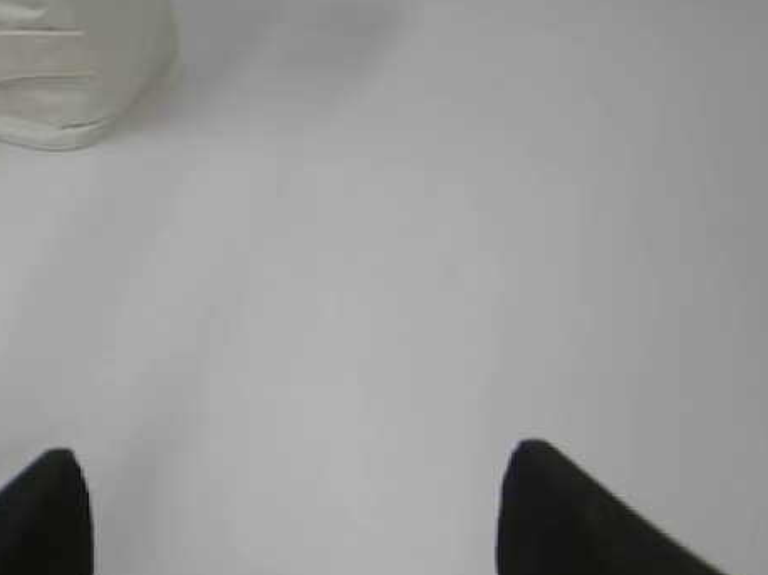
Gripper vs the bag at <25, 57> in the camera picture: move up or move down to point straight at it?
Up.
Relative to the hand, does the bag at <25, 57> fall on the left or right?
Left.
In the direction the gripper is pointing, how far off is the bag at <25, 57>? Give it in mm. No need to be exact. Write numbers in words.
Three hundred fifty-seven millimetres.
